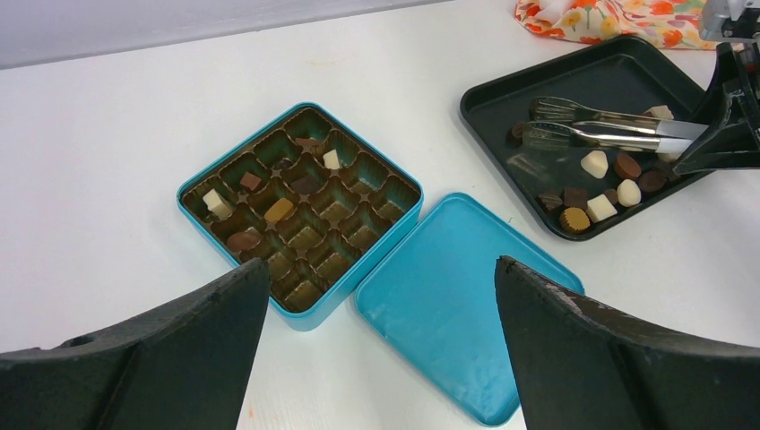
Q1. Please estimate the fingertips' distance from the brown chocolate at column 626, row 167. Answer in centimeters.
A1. 44.8

